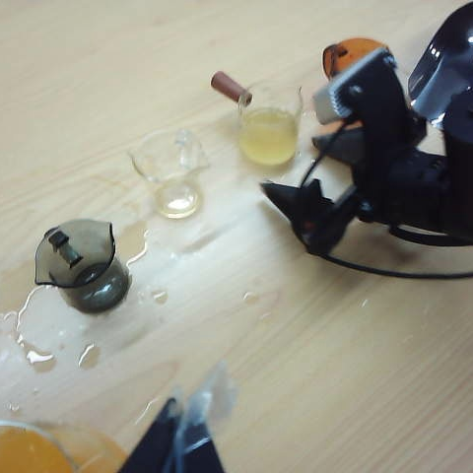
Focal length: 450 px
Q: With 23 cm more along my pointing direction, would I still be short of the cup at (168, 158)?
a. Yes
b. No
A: a
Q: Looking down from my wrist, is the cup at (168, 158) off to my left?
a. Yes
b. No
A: a
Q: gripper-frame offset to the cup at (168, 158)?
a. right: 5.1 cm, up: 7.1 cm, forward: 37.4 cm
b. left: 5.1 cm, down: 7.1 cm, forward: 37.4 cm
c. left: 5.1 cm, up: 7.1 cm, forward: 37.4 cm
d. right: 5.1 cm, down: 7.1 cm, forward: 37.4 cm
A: b
